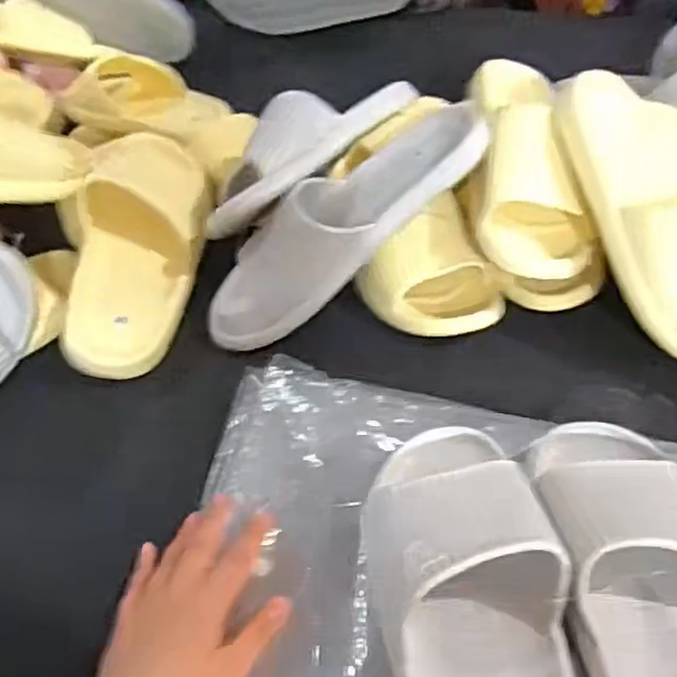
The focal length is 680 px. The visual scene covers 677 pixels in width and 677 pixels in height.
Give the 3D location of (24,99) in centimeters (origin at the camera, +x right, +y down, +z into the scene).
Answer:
(-34.7, -26.1, 81.7)

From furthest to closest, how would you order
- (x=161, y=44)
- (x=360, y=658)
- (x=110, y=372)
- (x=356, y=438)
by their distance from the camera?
(x=161, y=44) > (x=110, y=372) > (x=356, y=438) > (x=360, y=658)

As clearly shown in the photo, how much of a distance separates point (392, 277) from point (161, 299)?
0.202m

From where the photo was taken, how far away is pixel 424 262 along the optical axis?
0.582 meters

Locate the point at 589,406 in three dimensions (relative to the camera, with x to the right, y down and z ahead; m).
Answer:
(0.196, 0.055, 0.514)

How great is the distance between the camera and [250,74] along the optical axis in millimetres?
1047

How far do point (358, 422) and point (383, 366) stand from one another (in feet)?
0.251

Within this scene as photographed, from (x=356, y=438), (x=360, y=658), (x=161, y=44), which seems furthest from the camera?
(x=161, y=44)

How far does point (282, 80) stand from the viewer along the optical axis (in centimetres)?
104.4

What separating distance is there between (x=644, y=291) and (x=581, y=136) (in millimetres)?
130

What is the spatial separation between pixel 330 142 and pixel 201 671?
448 mm

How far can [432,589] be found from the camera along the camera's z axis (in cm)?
36.0

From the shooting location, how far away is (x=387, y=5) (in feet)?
2.924

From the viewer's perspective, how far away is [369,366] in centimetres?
56.0

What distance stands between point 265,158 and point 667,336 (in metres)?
0.353

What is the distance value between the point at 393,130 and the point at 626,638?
1.566 ft

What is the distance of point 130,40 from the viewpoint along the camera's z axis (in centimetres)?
91.8

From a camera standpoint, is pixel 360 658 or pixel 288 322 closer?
pixel 360 658

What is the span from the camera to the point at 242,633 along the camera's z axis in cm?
39.7

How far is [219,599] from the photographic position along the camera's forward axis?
40.7cm

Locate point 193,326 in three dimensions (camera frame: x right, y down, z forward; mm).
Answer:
(-124, -7, 603)

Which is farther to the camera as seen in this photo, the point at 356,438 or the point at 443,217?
the point at 443,217
